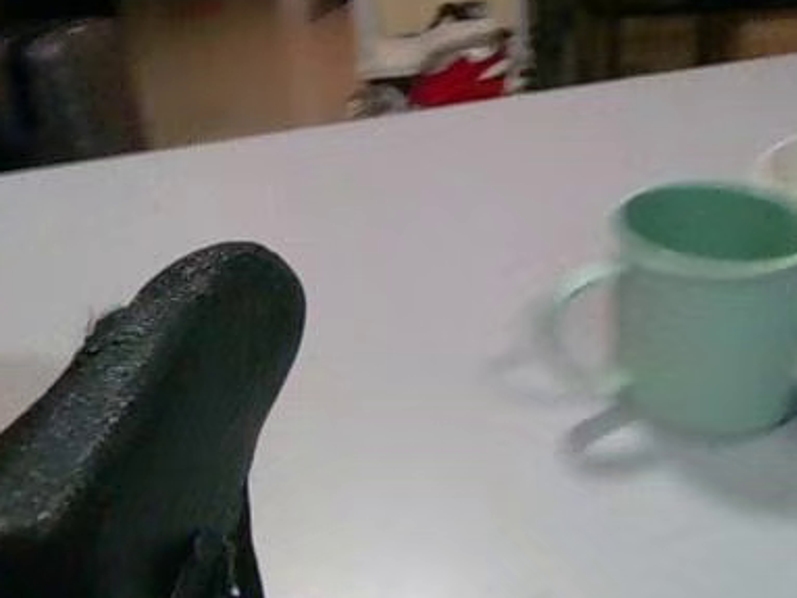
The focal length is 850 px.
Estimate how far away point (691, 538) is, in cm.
29.8
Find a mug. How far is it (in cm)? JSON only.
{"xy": [712, 305], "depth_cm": 31.6}
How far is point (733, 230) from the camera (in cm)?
36.4
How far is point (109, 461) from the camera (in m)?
0.061
